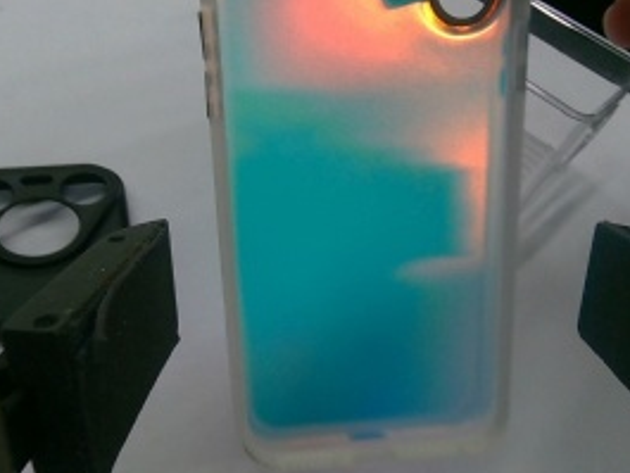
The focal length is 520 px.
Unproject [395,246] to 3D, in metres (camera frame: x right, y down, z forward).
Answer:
(0.019, 0.002, 0.120)

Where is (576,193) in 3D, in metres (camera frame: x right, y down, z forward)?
(0.161, -0.026, 0.313)

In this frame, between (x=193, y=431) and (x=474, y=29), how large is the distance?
0.15m

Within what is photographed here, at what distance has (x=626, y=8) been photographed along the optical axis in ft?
0.62

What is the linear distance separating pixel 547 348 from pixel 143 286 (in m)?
0.20

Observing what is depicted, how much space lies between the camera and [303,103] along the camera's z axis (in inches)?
4.49

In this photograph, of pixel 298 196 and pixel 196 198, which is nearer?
pixel 298 196

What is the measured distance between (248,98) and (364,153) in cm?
2.8

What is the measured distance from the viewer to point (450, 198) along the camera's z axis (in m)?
0.12

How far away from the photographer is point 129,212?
0.23m

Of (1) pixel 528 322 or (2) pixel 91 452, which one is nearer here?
(2) pixel 91 452

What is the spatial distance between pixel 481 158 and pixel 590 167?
10.33 inches

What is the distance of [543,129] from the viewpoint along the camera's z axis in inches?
11.44

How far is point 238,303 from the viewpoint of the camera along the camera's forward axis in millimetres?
122

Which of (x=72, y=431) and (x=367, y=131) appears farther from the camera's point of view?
(x=367, y=131)

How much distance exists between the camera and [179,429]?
175 mm

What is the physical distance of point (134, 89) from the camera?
0.933ft

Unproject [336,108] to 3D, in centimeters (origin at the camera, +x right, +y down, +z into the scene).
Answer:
(0.5, -2.8, 11.4)

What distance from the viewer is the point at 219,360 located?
0.19m

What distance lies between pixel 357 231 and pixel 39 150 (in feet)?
0.62

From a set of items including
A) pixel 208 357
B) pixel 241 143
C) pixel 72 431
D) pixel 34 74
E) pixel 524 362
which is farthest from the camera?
pixel 34 74

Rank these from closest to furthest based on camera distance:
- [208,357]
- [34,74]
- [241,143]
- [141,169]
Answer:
[241,143] → [208,357] → [141,169] → [34,74]

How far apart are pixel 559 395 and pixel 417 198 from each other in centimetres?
15.0
